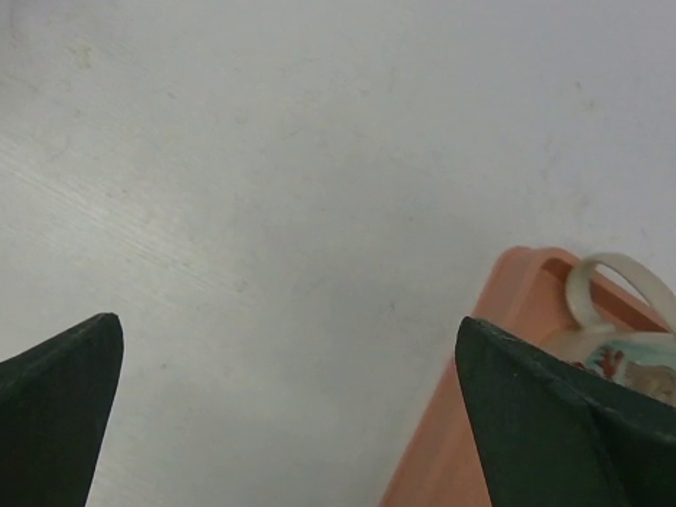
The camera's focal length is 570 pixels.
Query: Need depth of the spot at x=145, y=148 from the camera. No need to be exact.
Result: 0.35 m.
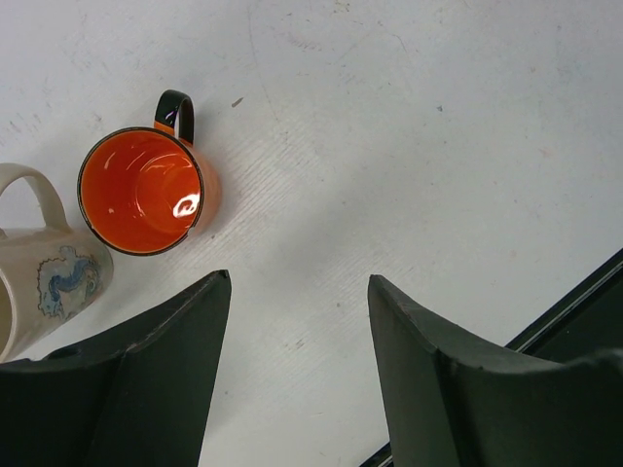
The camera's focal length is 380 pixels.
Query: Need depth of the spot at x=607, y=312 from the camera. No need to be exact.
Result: 0.38 m.
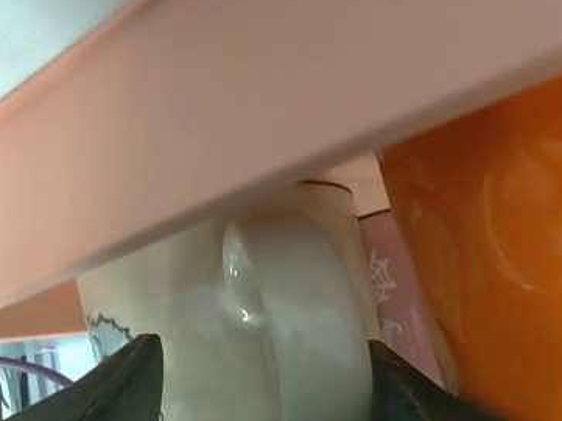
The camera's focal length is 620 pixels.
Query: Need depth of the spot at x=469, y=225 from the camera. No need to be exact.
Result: 0.10 m.
